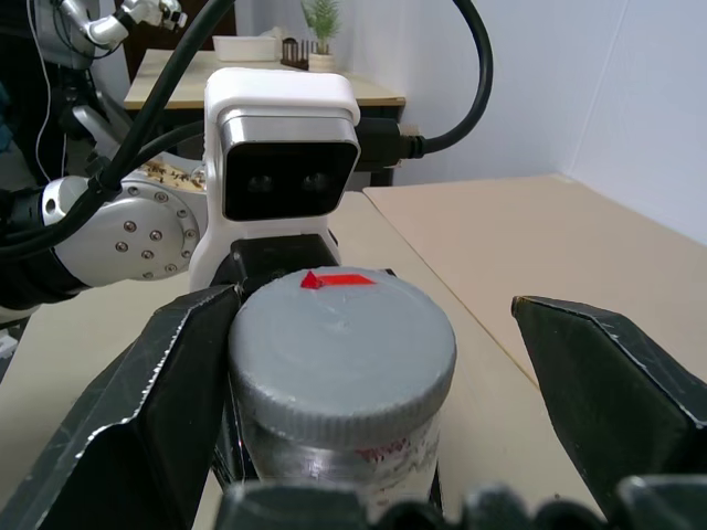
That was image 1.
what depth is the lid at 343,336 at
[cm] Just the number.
8.7
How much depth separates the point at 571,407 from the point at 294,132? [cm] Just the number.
4.5
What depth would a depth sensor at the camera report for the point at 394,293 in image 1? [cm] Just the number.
10.1
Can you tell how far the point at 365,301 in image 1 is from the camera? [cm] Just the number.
9.7
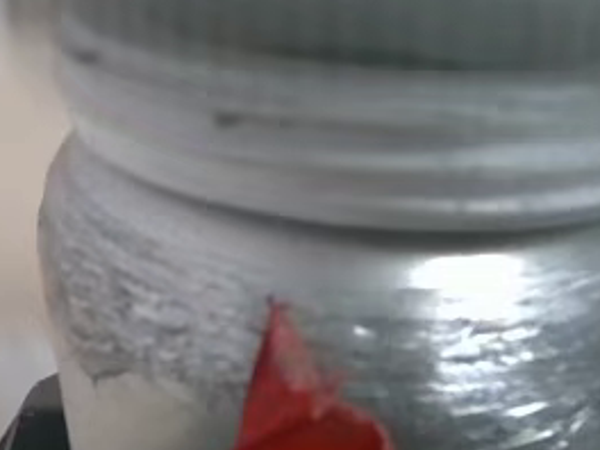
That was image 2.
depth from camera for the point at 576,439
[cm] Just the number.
5.7
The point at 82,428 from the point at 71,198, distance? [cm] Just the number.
1.6
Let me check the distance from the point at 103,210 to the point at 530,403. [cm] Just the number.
3.0
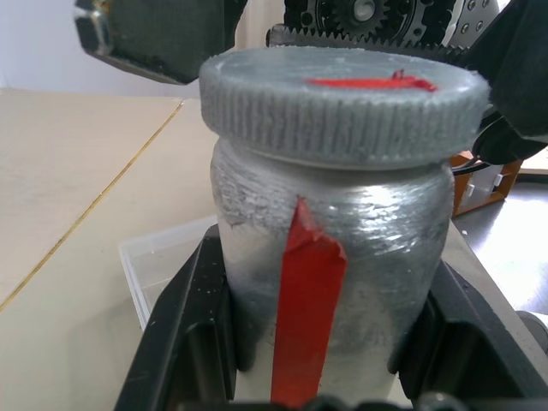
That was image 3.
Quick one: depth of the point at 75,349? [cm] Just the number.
21.4
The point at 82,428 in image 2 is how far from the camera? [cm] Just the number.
5.9
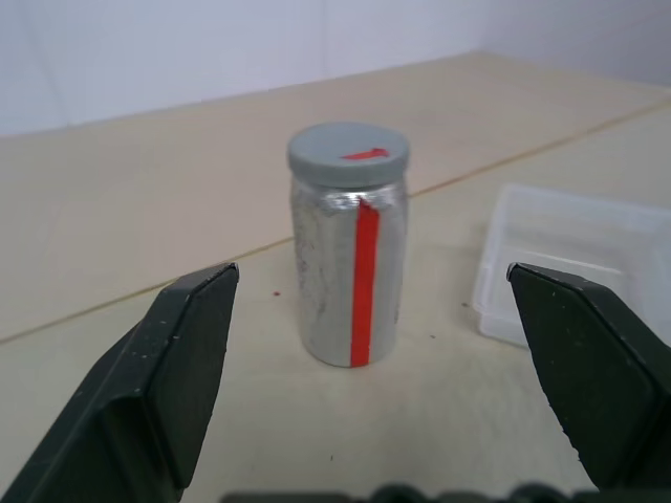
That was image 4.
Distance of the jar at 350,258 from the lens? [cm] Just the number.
17.3
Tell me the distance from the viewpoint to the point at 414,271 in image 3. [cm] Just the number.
5.8
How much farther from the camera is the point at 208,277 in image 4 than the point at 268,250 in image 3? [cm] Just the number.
2.9
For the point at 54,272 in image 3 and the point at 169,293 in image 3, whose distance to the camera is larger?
point at 54,272 in image 3
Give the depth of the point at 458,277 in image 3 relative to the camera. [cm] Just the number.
6.9
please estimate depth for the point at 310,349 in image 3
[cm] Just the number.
6.0
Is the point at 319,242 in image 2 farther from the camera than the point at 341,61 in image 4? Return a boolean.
false
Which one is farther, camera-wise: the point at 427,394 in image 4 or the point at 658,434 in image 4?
point at 427,394 in image 4
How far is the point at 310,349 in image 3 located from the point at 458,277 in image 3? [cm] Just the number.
3.5
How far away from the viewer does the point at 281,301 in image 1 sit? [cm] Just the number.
9.6
